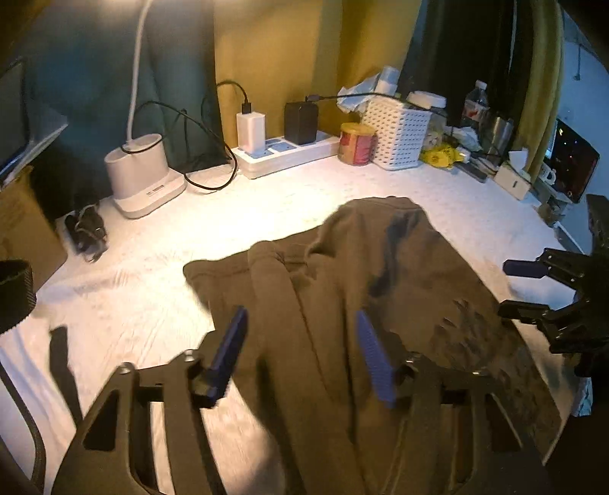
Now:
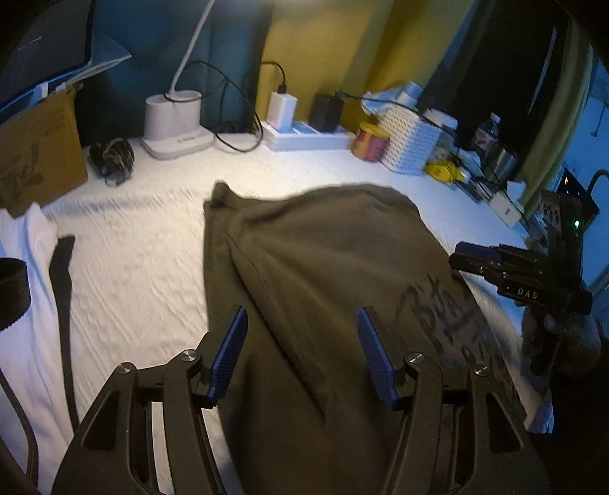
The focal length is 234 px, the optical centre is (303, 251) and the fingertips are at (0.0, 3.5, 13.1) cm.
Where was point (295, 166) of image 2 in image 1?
[278, 193]
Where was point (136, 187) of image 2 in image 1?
[113, 260]
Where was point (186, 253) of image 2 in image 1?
[173, 332]
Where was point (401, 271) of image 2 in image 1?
[425, 298]
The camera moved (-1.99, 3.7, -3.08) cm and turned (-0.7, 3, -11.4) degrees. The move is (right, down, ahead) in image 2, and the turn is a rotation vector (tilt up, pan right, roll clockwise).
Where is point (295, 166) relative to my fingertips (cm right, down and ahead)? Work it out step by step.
Same point in image 1: (278, 193)
Lens distortion: too large to triangulate
Depth ≈ 31.6 cm
Right of the camera ≈ -1.1 cm
Down from the camera ≈ -12.0 cm
Offset = (right, down, depth) - fingertips = (-1.1, -12.0, 31.6) - (0.0, 3.5, 13.1) = (-1.1, -15.5, 18.5) cm
If I closed now, would that point be between the fingertips? no
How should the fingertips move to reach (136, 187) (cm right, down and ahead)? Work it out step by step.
Same point in image 1: (113, 260)
Lens distortion: too large to triangulate
Depth ≈ 20.5 cm
Right of the camera ≈ -18.7 cm
Down from the camera ≈ -7.1 cm
Offset = (right, down, depth) - fingertips = (-18.7, -7.1, 20.5) - (0.0, 3.5, 13.1) = (-18.7, -10.6, 7.4) cm
If I closed now, would that point be between the fingertips? no
